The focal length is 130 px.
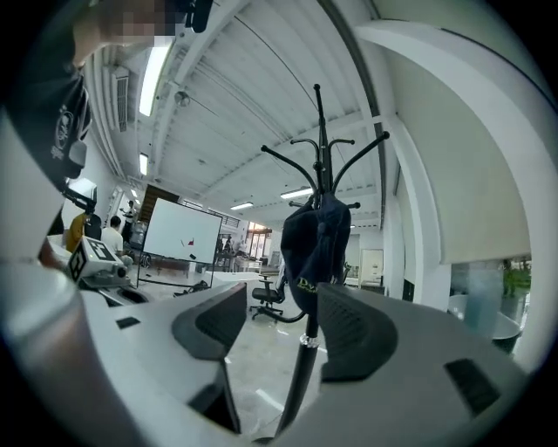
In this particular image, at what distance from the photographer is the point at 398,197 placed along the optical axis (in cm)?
193.6

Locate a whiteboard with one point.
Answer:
(180, 237)

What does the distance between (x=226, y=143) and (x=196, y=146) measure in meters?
0.685

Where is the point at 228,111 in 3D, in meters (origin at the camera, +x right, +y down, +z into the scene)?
(-0.725, -1.541, 1.470)

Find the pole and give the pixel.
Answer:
[300,375]

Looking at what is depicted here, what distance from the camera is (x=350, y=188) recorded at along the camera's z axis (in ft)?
9.808

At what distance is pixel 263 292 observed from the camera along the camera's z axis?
223.7cm

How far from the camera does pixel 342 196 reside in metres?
3.182

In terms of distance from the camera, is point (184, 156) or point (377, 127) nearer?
point (377, 127)

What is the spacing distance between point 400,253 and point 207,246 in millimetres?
3473

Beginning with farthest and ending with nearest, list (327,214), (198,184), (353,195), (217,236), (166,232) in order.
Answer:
(198,184), (353,195), (217,236), (166,232), (327,214)

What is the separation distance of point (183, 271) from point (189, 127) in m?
4.363

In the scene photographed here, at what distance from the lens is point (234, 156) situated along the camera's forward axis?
247.1cm

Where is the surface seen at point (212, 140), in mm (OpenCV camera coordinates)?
(-1237, -1468, 2023)

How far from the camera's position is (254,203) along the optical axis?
4744 mm

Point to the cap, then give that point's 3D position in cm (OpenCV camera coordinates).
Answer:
[316, 249], at (6.4, 5.1, 22.9)

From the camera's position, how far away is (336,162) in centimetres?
225.6

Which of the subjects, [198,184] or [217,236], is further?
[198,184]

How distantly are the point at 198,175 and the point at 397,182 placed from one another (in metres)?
4.639

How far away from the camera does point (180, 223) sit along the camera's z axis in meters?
1.929
